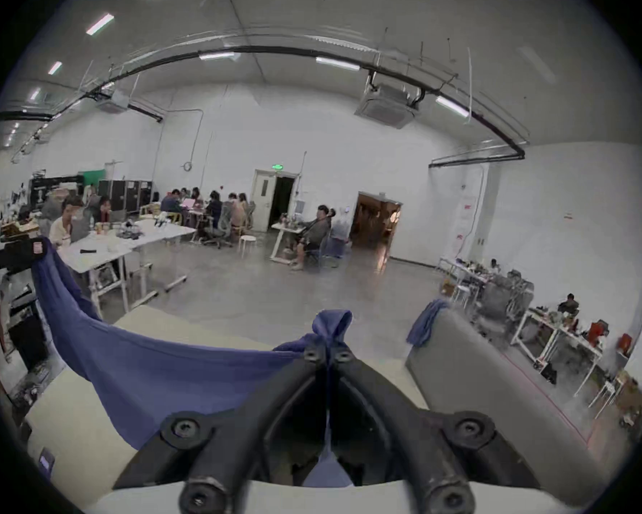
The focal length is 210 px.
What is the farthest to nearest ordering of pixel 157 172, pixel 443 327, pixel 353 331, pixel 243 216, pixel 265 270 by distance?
pixel 157 172, pixel 243 216, pixel 265 270, pixel 353 331, pixel 443 327

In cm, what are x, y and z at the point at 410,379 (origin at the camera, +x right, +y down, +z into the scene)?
(57.8, 79.9, 110.0)

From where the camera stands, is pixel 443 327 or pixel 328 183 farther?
pixel 328 183

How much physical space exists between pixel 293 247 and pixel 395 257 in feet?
14.066

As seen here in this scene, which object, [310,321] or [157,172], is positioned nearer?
[310,321]

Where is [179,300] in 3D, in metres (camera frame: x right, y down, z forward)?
(-1.766, 0.536, 2.126)

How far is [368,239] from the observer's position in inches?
295.89

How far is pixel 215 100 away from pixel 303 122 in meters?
3.552

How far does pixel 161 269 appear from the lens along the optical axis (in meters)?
2.679

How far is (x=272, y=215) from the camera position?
22.963ft

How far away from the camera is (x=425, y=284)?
521.3cm

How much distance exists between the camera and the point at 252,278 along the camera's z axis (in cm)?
334.1

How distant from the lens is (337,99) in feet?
18.478

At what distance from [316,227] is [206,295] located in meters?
2.506

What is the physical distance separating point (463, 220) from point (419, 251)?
214.9cm

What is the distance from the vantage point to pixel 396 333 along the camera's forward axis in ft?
8.642

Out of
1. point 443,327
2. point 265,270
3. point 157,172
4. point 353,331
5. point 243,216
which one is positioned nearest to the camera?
point 443,327

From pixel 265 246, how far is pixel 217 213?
165.1 centimetres

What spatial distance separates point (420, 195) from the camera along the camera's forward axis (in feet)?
21.884

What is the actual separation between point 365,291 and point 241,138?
6271mm

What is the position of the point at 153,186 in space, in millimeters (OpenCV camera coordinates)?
(-6683, -2776, 6083)

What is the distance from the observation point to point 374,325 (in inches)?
107.98
